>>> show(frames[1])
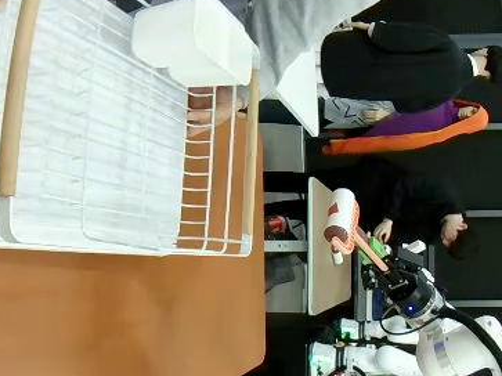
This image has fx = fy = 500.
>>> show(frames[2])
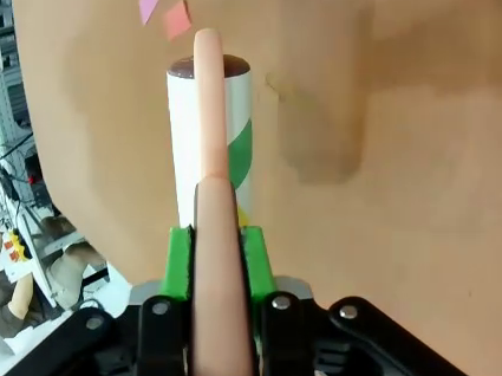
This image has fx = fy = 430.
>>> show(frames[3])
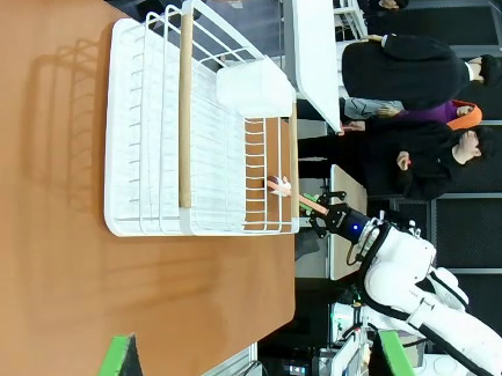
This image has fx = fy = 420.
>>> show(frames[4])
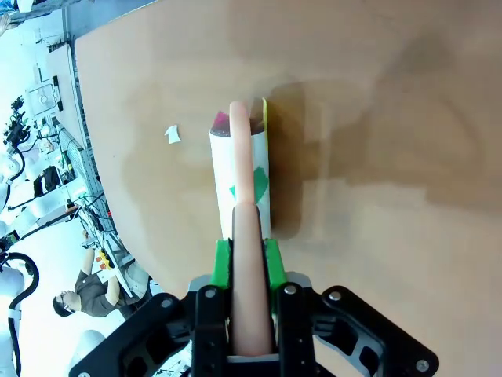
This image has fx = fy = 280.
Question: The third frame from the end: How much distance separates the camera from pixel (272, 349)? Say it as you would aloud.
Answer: Four inches

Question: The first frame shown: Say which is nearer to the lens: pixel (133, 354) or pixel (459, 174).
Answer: Pixel (133, 354)

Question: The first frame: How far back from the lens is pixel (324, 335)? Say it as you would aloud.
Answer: Eighty-two inches

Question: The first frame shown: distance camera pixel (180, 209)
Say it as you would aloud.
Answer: Thirty-one inches

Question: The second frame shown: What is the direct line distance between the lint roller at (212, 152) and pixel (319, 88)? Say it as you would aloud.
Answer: Four inches

